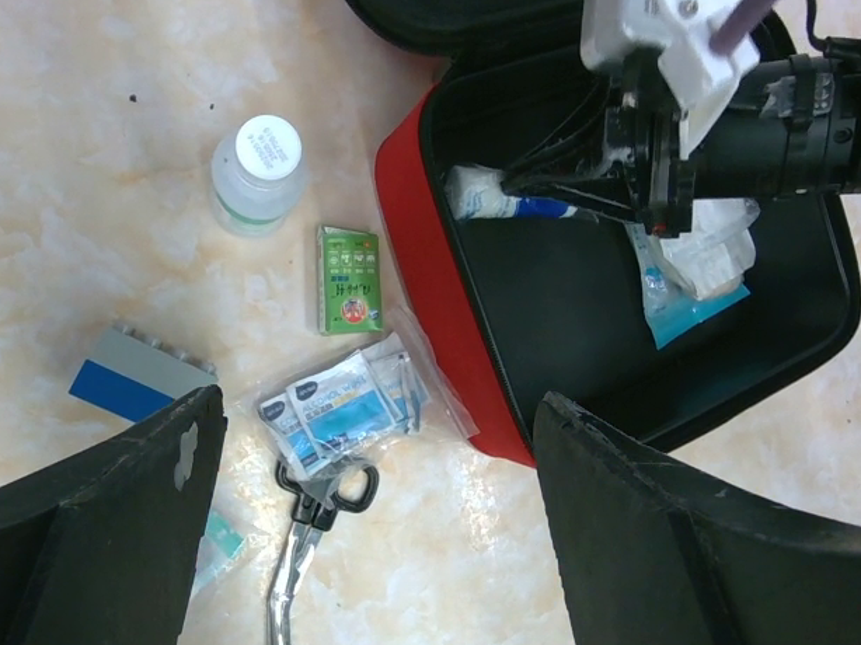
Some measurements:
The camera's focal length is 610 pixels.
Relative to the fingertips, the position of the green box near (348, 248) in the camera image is higher.
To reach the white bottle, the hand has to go left.
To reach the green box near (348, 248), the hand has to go left.
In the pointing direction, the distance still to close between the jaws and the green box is 0.182 m.
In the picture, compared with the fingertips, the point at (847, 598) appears lower.
